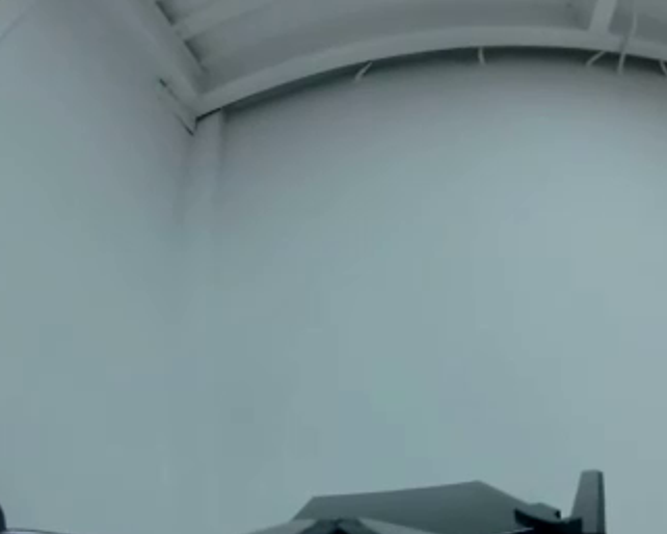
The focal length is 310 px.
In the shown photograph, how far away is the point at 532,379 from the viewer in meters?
0.770

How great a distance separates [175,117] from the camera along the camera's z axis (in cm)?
143.4

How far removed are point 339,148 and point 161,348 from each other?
3.340ft

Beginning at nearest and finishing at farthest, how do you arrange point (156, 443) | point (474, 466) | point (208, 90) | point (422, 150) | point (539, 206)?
point (474, 466)
point (156, 443)
point (539, 206)
point (422, 150)
point (208, 90)

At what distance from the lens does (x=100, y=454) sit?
0.648 m

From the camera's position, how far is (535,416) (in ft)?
2.368

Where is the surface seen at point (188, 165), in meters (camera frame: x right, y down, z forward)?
(-0.667, -0.498, 1.442)

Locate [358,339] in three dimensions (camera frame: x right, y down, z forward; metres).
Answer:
(0.076, 0.218, 0.935)

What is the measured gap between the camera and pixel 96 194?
92.0cm

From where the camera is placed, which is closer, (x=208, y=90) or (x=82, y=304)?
(x=82, y=304)

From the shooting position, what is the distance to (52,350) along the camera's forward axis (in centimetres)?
64.5

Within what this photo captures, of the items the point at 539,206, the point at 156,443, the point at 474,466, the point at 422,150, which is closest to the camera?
the point at 474,466

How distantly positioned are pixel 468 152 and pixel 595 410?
0.986 m

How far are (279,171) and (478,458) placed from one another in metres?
1.262

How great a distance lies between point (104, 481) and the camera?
0.619m

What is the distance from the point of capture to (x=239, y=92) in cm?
149.8

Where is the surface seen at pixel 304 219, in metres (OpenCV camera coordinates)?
(-0.105, -0.176, 1.179)

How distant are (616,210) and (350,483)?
131.5cm

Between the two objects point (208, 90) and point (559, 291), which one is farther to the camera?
point (208, 90)

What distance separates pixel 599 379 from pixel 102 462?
4.828ft

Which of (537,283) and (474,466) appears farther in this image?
(537,283)

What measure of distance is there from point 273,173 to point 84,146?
69.7cm

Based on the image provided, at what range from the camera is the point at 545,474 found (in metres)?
0.639
